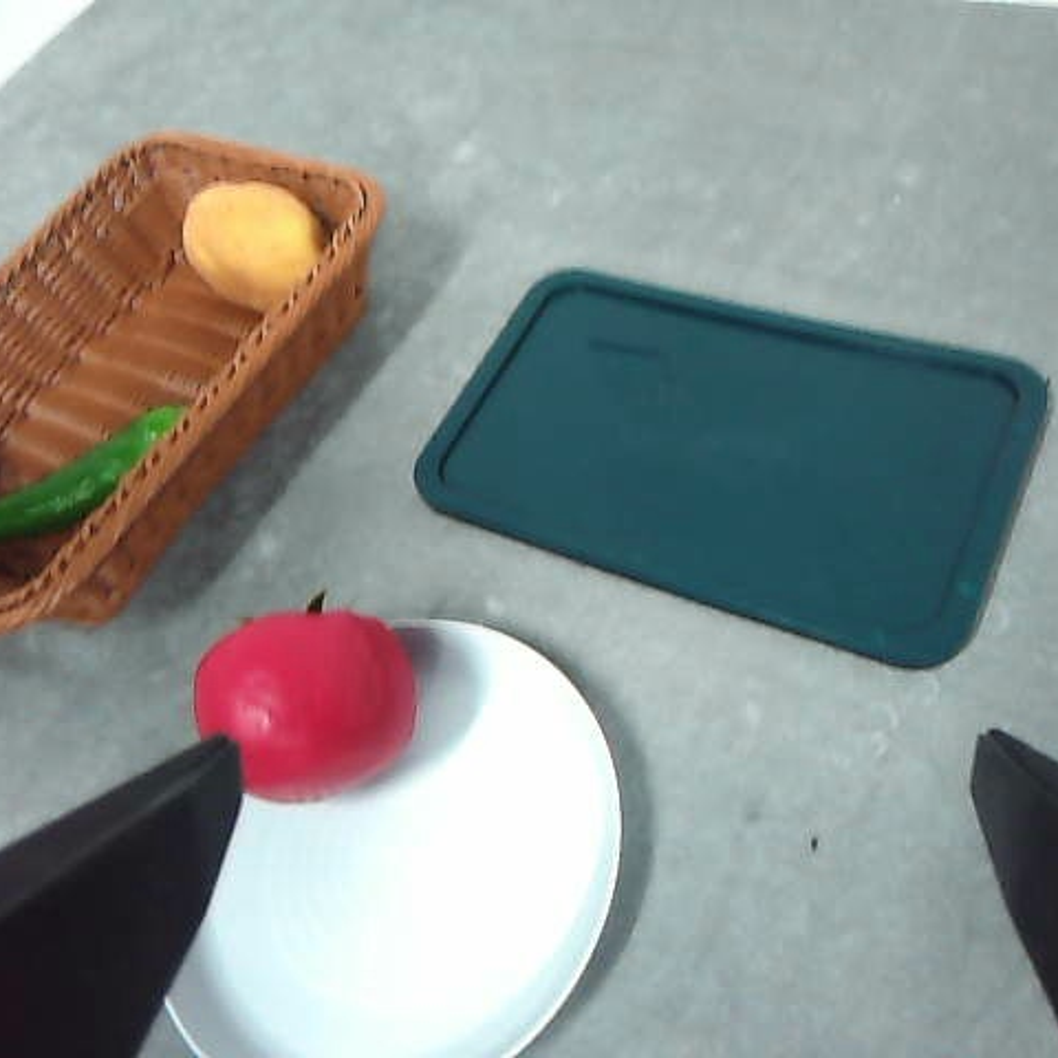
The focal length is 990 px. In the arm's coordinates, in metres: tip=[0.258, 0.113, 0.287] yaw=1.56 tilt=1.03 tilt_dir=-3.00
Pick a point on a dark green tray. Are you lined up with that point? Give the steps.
Dark green tray: at (743, 461)
Going straight down, the gripper lands: below the image
Gap right in the image ≈ 0.007 m
Gap up in the image ≈ 0.248 m
Image right, in the arm's axes = (cos(yaw), sin(yaw)) = (cos(1.56), sin(1.56)) = (0.011, 1.000)
Image up, in the arm's axes = (-sin(yaw), cos(yaw)) = (-1.000, 0.011)
Move = gap right * image right + gap up * image up = 0.007 * (0.011, 1.000) + 0.248 * (-1.000, 0.011) = (-0.248, 0.010) m
Target = tip + move = (0.258, 0.113) + (-0.248, 0.010) = (0.010, 0.123) m
Length of the move = sqrt((-0.248)^2 + 0.010^2) = 0.248 m
Lined up (within 0.02 m)? 0.248 >= 0.02, so no
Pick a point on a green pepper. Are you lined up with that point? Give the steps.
Green pepper: at (38, 497)
Going straight down, the gripper lands: below the image
Gap right in the image ≈ -0.322 m
Gap up in the image ≈ 0.243 m
Image right, in the arm's axes = (cos(yaw), sin(yaw)) = (cos(1.56), sin(1.56)) = (0.011, 1.000)
Image up, in the arm's axes = (-sin(yaw), cos(yaw)) = (-1.000, 0.011)
Move = gap right * image right + gap up * image up = -0.322 * (0.011, 1.000) + 0.243 * (-1.000, 0.011) = (-0.247, -0.319) m
Target = tip + move = (0.258, 0.113) + (-0.247, -0.319) = (0.011, -0.206) m
Length of the move = sqrt((-0.247)^2 + (-0.319)^2) = 0.403 m
Lined up (within 0.02 m)? 0.403 >= 0.02, so no
